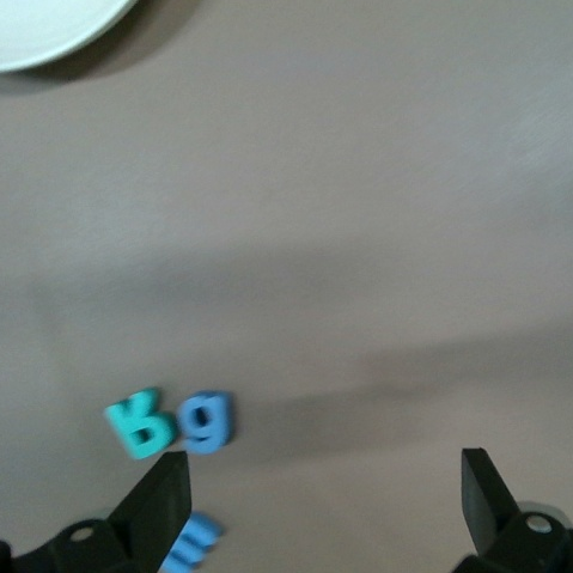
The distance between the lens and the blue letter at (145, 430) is 10 inches.
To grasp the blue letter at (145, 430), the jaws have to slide left.
